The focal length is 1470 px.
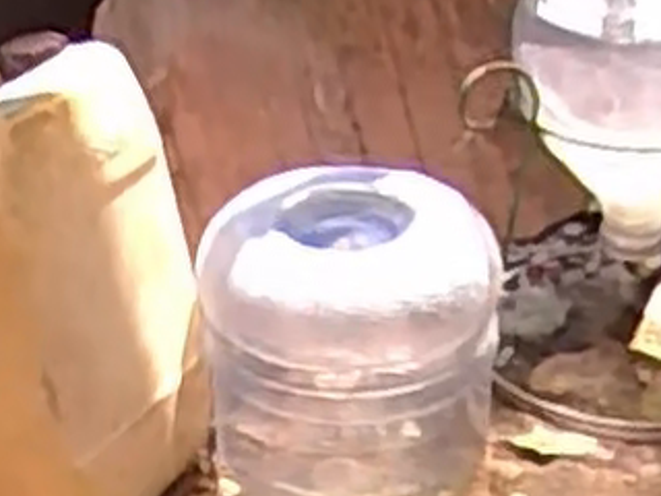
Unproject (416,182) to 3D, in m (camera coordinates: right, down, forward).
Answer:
(0.074, -0.057, 1.285)

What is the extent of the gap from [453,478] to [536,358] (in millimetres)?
248

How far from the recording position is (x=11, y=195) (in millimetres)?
1069

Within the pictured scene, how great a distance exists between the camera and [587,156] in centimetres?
135.3

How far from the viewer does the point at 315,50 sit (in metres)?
1.48

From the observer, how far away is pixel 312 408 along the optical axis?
1.27 metres

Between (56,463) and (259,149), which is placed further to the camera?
(259,149)

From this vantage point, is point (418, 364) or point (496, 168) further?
point (496, 168)

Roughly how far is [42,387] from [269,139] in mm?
417

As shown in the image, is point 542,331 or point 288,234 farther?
point 542,331

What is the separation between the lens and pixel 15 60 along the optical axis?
1.20m

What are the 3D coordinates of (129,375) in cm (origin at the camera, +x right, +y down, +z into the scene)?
(-16.2, 10.2, 118.0)

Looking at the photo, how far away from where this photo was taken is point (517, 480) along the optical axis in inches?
52.05

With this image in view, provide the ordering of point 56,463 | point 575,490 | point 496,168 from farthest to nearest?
point 496,168
point 575,490
point 56,463

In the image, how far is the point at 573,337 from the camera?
150.3cm

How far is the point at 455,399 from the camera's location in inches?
49.89

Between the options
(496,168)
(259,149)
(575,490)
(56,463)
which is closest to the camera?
(56,463)

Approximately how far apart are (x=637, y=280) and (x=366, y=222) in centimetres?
45.8

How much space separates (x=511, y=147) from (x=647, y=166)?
316 millimetres

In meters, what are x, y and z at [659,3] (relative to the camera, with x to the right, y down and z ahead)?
(0.271, -0.201, 1.223)

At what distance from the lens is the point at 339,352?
4.058 ft

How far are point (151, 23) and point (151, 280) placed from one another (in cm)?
24.9

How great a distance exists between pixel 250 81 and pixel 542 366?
15.86 inches
